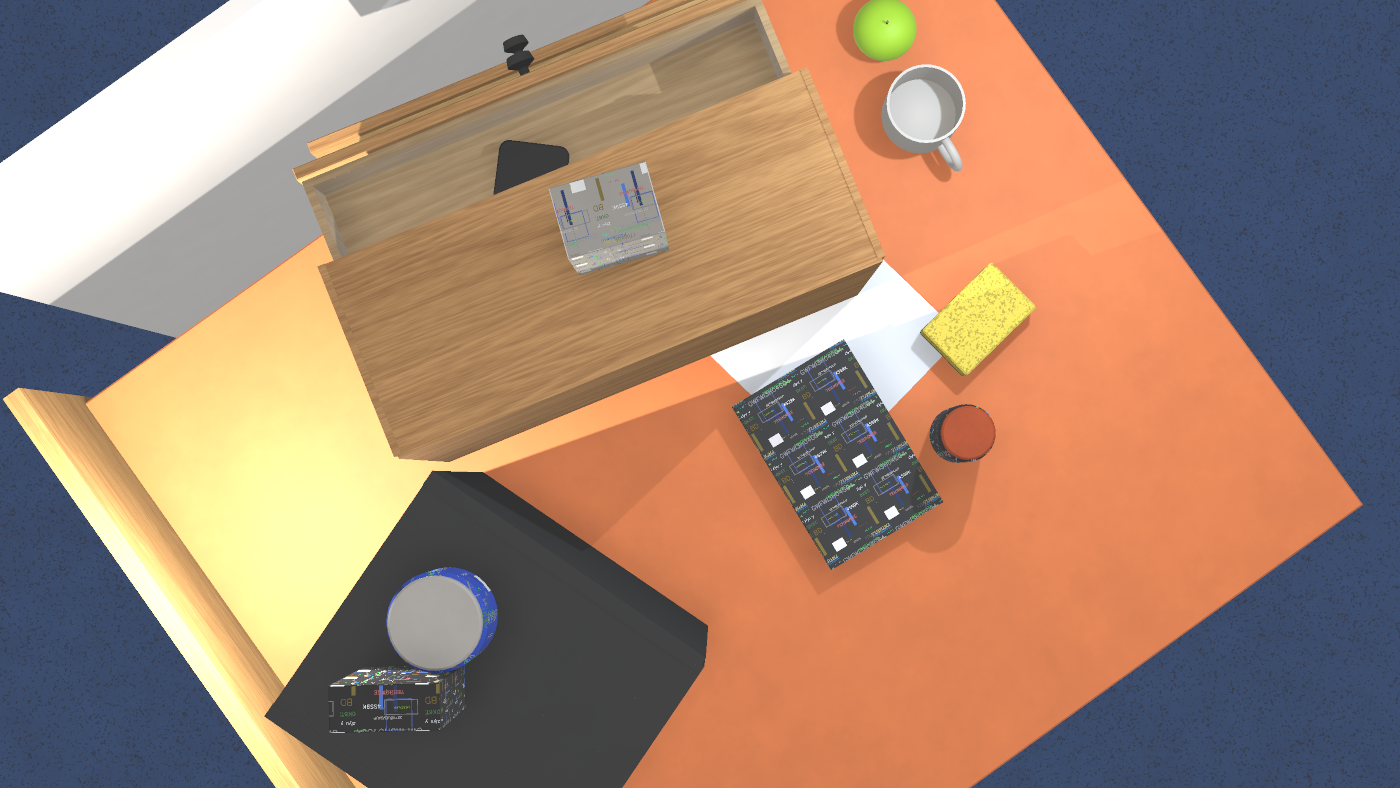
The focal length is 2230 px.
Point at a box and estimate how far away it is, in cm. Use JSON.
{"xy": [395, 700], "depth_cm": 186.2}
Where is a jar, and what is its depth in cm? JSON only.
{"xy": [441, 619], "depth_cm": 193.7}
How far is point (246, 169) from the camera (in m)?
2.797
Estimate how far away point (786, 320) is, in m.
2.432
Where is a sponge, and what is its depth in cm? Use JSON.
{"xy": [977, 319], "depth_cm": 246.5}
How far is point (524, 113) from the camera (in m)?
2.211
